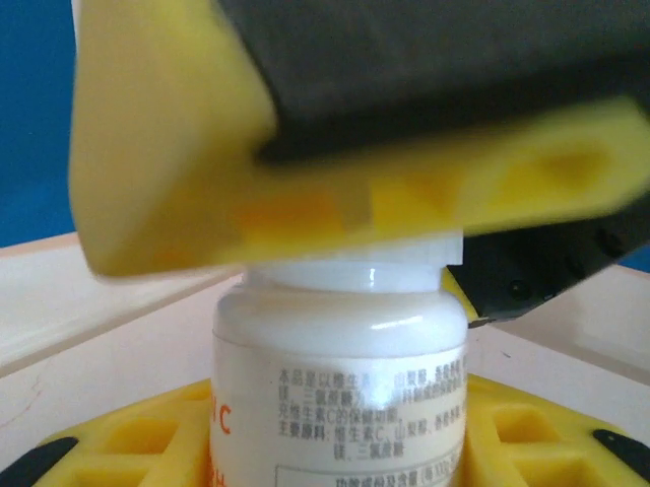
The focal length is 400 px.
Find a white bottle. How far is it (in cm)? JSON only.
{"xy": [339, 377], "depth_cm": 5.4}
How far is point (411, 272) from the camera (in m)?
0.060
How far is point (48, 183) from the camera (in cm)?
39.9
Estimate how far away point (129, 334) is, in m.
0.479
